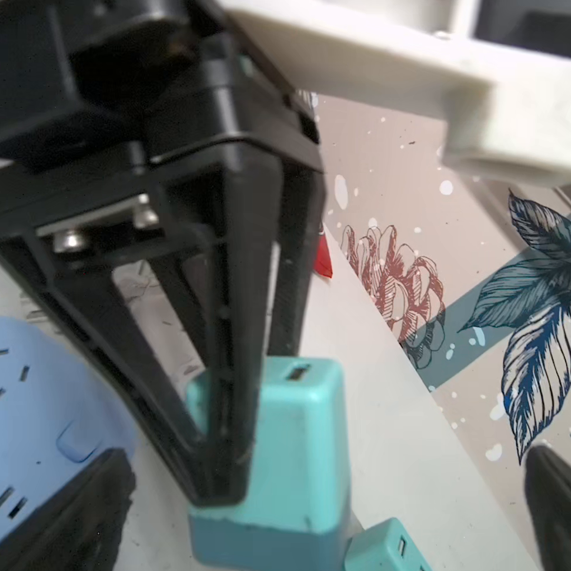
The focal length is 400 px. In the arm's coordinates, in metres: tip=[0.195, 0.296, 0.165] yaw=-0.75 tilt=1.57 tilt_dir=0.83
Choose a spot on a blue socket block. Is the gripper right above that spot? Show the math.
Blue socket block: at (283, 533)
Going straight down, the gripper lands at: (309, 474)
Error right in the image ~ 0.005 m, ignoring height (the point only appears left of the landing spot because of the viewpoint)
Error up in the image ~ -0.007 m
Image right, in the arm's axes = (cos(yaw), sin(yaw)) = (cos(-0.75), sin(-0.75)) = (0.732, -0.682)
Image up, in the arm's axes = (-sin(yaw), cos(yaw)) = (0.682, 0.732)
Move = error right * image right + error up * image up = 0.005 * (0.732, -0.682) + (-0.007) * (0.682, 0.732) = (-0.001, -0.009) m
Goal = tip + move = (0.195, 0.296) + (-0.001, -0.009) = (0.194, 0.287) m
Length of the move = sqrt((-0.001)**2 + (-0.009)**2) = 0.009 m
Lined up (within 0.02 m)? 0.009 < 0.02, so yes
